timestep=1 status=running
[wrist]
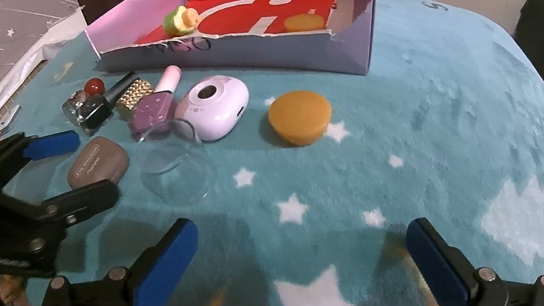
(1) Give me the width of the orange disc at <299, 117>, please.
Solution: 3.7 cm
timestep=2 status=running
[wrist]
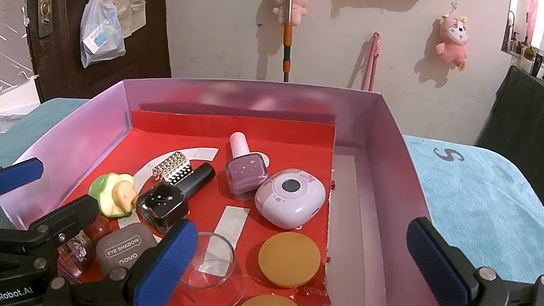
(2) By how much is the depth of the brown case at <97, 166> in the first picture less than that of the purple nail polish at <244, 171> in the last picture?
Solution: 7.8 cm
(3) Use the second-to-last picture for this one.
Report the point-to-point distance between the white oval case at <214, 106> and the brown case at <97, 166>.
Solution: 9.4 cm
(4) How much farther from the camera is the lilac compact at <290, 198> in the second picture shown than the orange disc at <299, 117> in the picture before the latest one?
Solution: 3.1 cm
